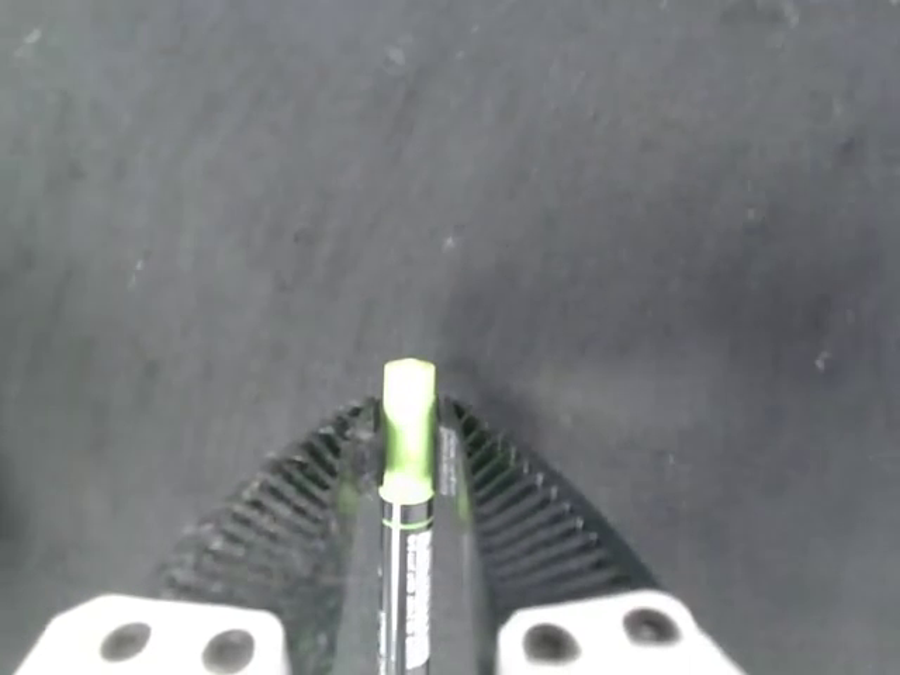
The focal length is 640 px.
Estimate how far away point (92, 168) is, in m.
0.12
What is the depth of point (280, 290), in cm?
13.2
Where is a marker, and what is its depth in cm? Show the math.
Pixel: (408, 401)
Endpoints: (382, 516), (431, 517)
Apparent size = √((431 - 382)² + (517 - 516)²) = 49 px
True size ≈ 1.0 cm
Depth = focal length × true size / apparent size = 640 × 1.0 / 49 = 13.1 cm
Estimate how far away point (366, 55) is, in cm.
10.7
